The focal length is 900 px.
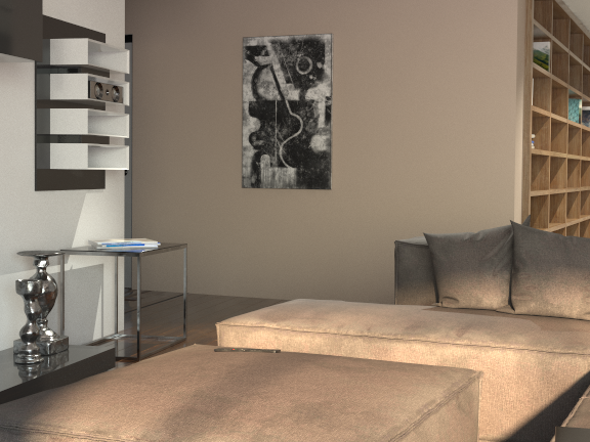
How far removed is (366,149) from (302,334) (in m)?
3.32

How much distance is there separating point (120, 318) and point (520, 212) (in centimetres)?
286

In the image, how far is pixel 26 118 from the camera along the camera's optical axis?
4.67 meters

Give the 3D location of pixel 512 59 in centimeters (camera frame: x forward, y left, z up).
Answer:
(613, -151, 112)

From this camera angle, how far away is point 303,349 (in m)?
3.49

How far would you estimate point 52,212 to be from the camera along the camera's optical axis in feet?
16.1

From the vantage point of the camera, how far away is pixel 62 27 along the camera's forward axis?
4.94 metres

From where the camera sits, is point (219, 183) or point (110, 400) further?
point (219, 183)

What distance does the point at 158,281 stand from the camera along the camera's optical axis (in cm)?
750

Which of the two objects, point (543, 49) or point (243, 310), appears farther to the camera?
point (543, 49)

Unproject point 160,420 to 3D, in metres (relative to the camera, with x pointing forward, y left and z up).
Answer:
(2.17, 0.31, -0.47)

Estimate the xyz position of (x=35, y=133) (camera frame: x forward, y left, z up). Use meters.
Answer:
(4.74, 1.31, 0.45)

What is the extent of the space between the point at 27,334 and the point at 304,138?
3117 millimetres

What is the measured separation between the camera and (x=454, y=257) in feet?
12.4

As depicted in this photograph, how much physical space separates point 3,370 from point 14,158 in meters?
1.09

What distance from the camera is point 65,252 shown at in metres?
4.49

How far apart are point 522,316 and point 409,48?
133 inches

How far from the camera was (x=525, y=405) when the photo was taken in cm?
310

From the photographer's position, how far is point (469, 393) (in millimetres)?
2646

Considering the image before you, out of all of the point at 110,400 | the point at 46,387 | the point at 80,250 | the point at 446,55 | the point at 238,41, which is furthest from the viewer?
the point at 238,41

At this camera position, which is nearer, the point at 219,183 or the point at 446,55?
the point at 446,55

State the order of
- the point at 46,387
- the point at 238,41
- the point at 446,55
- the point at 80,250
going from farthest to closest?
the point at 238,41 > the point at 446,55 > the point at 80,250 > the point at 46,387

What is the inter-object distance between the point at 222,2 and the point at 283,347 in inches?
167
